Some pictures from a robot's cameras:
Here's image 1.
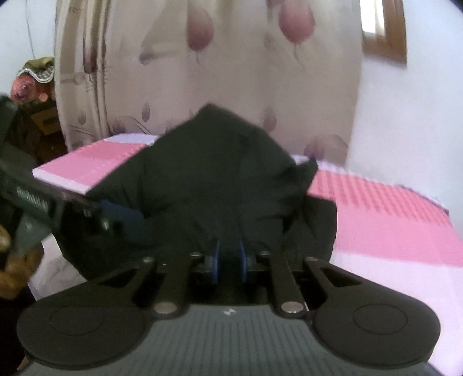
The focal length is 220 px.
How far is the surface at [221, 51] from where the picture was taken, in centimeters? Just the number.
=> 50.8
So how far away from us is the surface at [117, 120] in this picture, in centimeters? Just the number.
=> 79.4
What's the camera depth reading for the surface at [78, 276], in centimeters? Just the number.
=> 20.9
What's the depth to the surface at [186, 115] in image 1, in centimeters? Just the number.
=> 70.0
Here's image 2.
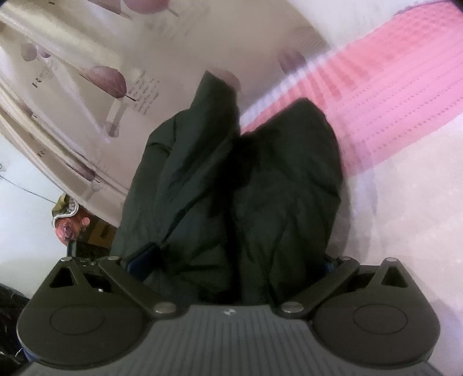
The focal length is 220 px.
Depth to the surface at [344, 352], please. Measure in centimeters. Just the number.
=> 3.7
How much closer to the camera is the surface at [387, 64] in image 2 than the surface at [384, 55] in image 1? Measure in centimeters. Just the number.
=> 17.6
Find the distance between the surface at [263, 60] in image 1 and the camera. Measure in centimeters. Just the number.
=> 49.9
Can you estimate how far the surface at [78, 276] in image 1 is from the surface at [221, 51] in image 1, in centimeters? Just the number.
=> 61.5
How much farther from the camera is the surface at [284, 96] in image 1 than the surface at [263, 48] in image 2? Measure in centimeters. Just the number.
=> 12.0
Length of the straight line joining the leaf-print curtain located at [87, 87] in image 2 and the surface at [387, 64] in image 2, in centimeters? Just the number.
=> 83.0
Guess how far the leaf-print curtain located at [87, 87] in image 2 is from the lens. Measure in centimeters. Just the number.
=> 56.0
